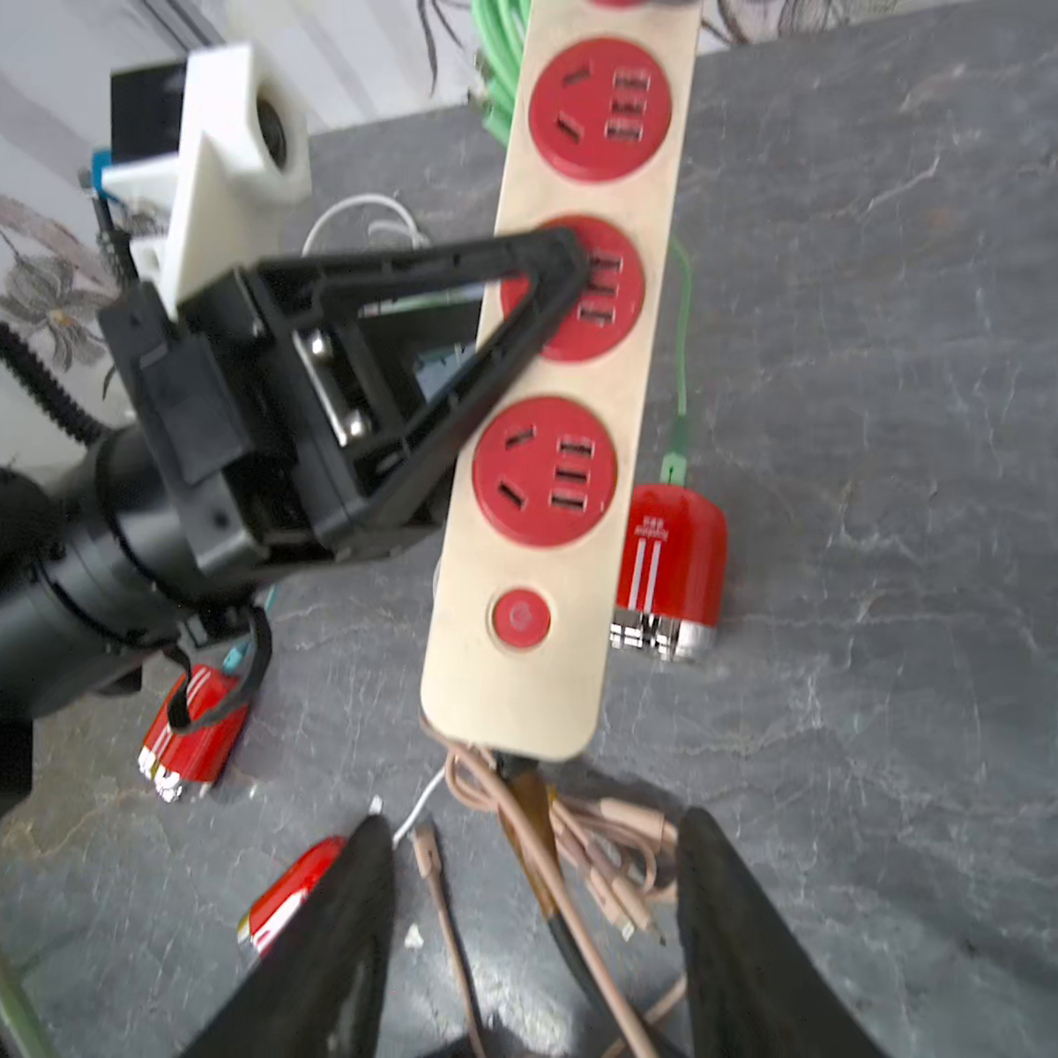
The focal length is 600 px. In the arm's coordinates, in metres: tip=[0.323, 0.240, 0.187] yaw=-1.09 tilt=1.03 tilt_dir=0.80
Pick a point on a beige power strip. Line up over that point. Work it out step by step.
Beige power strip: at (507, 696)
Going straight down, the gripper lands at: (735, 855)
Offset right in the image ~ -0.021 m
Offset up in the image ~ 0.030 m
Image right, in the arm's axes = (cos(yaw), sin(yaw)) = (cos(-1.09), sin(-1.09)) = (0.462, -0.887)
Image up, in the arm's axes = (-sin(yaw), cos(yaw)) = (0.887, 0.462)
Move = offset right * image right + offset up * image up = -0.021 * (0.462, -0.887) + 0.030 * (0.887, 0.462) = (0.017, 0.032) m
Goal = tip + move = (0.323, 0.240) + (0.017, 0.032) = (0.340, 0.272) m
Distance to move = sqrt(0.017**2 + 0.032**2) = 0.036 m
Lined up before moving (within 0.02 m)? 0.036 >= 0.02, so no
